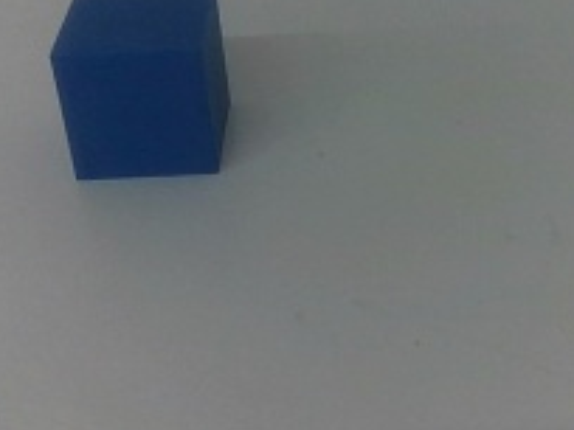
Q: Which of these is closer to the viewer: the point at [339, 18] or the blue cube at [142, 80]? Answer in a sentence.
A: The blue cube at [142, 80] is nearer.
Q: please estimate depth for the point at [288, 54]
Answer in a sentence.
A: That's 0.51 meters.
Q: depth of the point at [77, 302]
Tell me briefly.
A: Looks like 0.39 meters.
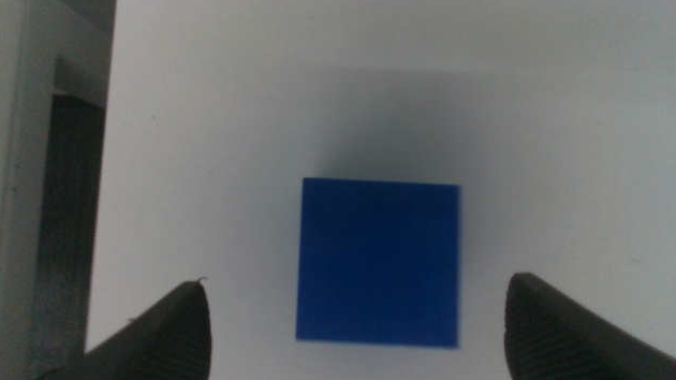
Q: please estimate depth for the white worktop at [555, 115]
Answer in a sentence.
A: That's 0.20 meters.
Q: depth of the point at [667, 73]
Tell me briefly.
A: Looks like 0.20 meters.
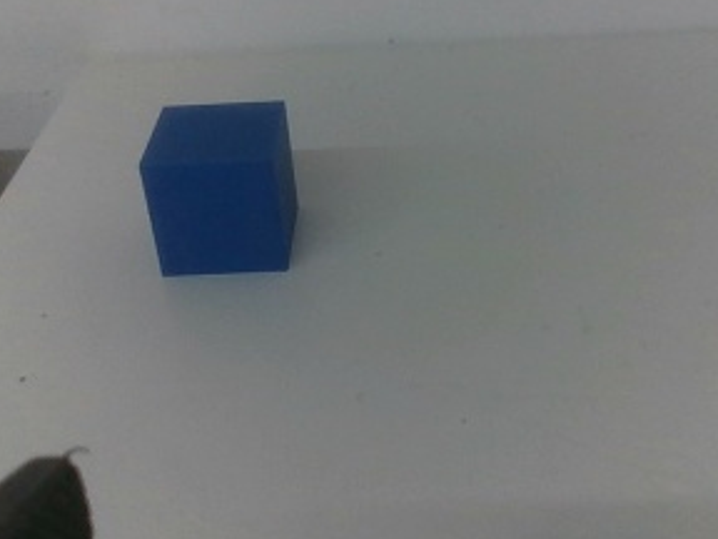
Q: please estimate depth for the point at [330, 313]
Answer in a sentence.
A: That's 0.41 meters.
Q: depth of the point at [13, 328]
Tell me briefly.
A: Looks like 0.42 meters.
